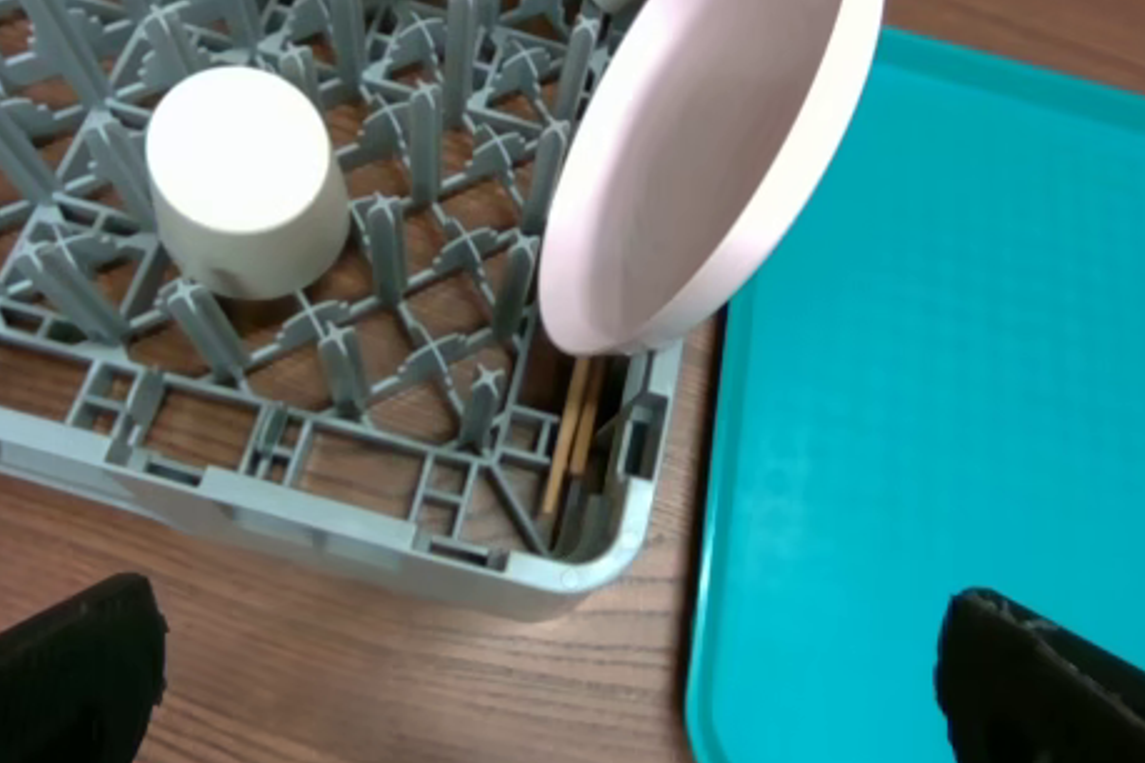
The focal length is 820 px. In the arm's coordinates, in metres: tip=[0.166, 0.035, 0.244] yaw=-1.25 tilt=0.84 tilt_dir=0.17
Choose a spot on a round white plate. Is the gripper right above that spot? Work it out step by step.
Round white plate: pixel (728, 93)
Going straight down, the gripper lands at: (451, 639)
Error right in the image ≈ 0.089 m
Error up in the image ≈ 0.192 m
Image right, in the arm's axes = (cos(yaw), sin(yaw)) = (cos(-1.25), sin(-1.25)) = (0.315, -0.949)
Image up, in the arm's axes = (-sin(yaw), cos(yaw)) = (0.949, 0.315)
Move = error right * image right + error up * image up = 0.089 * (0.315, -0.949) + 0.192 * (0.949, 0.315) = (0.210, -0.024) m
Target = tip + move = (0.166, 0.035) + (0.210, -0.024) = (0.376, 0.011) m
Length of the move = sqrt(0.210^2 + (-0.024)^2) = 0.211 m
Lined up (within 0.02 m)? 0.211 >= 0.02, so no
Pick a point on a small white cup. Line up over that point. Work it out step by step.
Small white cup: pixel (248, 188)
Going straight down, the gripper lands at: (451, 639)
Error right in the image ≈ -0.077 m
Error up in the image ≈ 0.134 m
Image right, in the arm's axes = (cos(yaw), sin(yaw)) = (cos(-1.25), sin(-1.25)) = (0.315, -0.949)
Image up, in the arm's axes = (-sin(yaw), cos(yaw)) = (0.949, 0.315)
Move = error right * image right + error up * image up = -0.077 * (0.315, -0.949) + 0.134 * (0.949, 0.315) = (0.103, 0.115) m
Target = tip + move = (0.166, 0.035) + (0.103, 0.115) = (0.269, 0.150) m
Length of the move = sqrt(0.103^2 + 0.115^2) = 0.154 m
Already lined up (within 0.02 m)? 0.154 >= 0.02, so no
